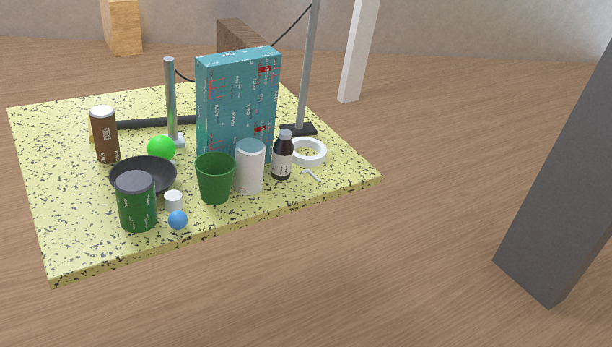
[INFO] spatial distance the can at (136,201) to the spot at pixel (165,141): 9.7 inches
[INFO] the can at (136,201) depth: 34.8 inches
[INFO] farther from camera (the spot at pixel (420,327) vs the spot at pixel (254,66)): the spot at pixel (420,327)
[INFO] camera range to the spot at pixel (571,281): 71.9 inches
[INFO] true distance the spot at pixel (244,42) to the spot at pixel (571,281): 83.1 inches
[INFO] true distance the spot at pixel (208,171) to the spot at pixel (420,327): 45.0 inches
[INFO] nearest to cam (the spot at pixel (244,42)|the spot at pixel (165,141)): the spot at pixel (165,141)
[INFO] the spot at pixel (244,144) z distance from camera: 40.2 inches
